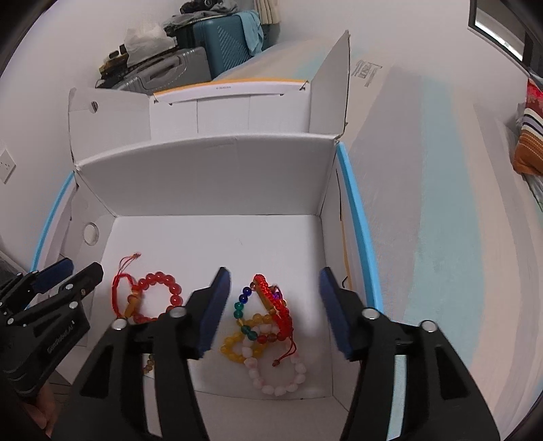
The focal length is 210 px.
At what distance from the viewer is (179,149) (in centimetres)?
18.1

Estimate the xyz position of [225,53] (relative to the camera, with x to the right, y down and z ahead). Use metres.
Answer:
(-0.217, -0.710, 0.655)

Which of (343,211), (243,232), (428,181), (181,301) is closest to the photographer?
(343,211)

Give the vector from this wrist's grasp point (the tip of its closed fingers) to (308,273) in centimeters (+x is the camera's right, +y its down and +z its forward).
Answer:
(3.4, 2.2, 9.8)

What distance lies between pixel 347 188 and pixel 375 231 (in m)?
0.135

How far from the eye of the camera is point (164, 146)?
176 mm

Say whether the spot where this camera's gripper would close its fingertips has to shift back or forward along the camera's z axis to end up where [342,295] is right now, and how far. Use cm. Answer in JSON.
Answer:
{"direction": "back", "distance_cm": 4.4}

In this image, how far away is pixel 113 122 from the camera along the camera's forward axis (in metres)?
0.243

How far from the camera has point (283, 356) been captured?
176 millimetres

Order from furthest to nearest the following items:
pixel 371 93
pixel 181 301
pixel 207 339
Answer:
1. pixel 371 93
2. pixel 181 301
3. pixel 207 339

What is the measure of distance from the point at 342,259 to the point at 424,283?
150 millimetres

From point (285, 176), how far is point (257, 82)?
259 millimetres

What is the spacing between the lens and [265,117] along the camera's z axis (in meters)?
0.368

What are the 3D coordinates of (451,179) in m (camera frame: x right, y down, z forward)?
(0.365, -0.087, 0.319)

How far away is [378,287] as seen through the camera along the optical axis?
0.343 ft

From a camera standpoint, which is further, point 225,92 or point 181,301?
point 225,92

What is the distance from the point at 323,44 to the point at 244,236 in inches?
41.07

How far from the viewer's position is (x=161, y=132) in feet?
1.215

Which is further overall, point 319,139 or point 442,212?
point 442,212

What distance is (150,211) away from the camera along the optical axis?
0.263m

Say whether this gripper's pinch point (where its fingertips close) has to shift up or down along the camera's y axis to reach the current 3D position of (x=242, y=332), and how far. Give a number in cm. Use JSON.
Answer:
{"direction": "down", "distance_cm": 7.5}

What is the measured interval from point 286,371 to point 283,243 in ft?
0.478

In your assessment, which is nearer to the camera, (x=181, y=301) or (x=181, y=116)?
(x=181, y=301)

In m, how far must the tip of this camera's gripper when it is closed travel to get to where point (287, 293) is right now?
0.096

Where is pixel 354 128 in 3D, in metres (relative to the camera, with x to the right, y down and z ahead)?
(0.168, -0.202, 0.400)

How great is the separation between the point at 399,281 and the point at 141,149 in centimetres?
32.6

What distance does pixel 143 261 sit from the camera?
0.234 metres
